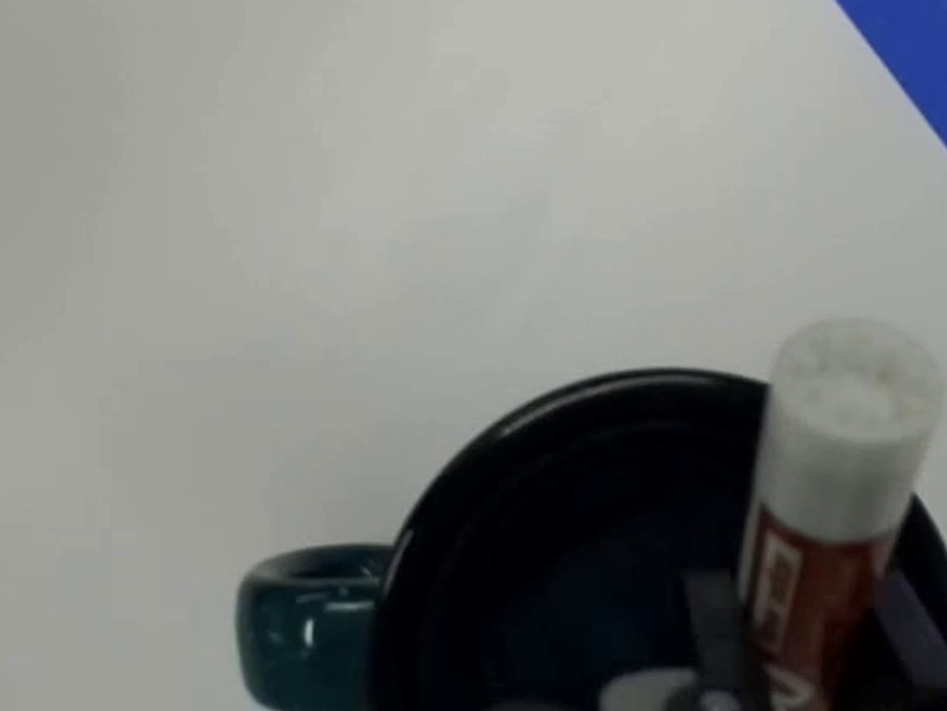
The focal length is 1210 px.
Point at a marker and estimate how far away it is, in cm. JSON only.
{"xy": [834, 481], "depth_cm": 13.4}
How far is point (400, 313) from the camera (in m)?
0.287
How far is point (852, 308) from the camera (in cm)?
28.8
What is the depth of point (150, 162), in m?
0.283
